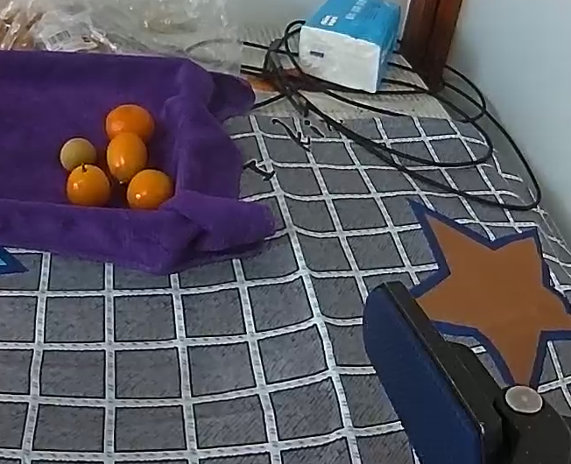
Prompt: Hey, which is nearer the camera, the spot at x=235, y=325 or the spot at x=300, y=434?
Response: spot at x=300, y=434

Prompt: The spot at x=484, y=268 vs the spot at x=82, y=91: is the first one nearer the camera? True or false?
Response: True.

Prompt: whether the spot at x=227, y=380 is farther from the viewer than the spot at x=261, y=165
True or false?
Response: False.

